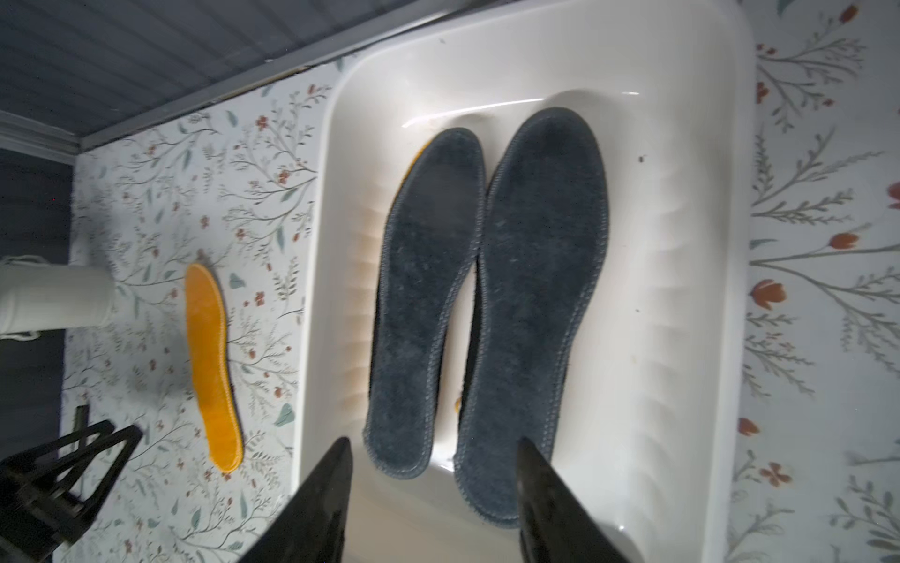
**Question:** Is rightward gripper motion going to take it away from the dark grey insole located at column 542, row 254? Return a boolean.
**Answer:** false

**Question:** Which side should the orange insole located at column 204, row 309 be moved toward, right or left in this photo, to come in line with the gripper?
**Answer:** right

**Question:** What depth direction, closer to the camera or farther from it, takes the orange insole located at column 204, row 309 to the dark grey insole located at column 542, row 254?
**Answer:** closer

